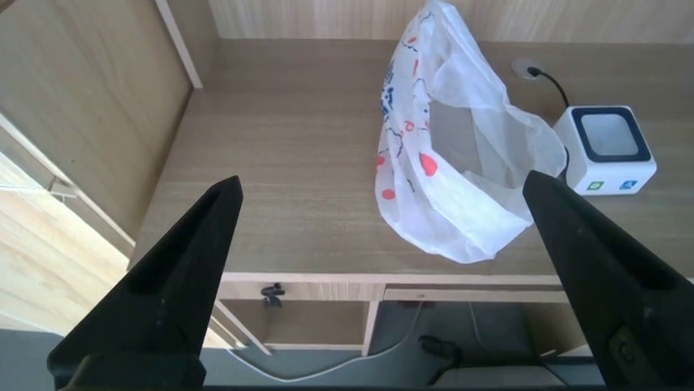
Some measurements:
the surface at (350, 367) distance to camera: 1.00 metres
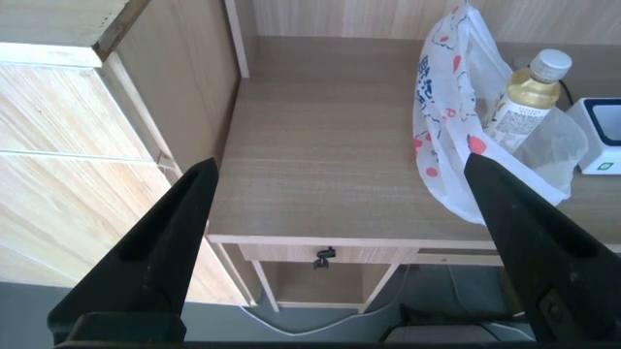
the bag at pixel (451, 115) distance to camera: 0.44 metres
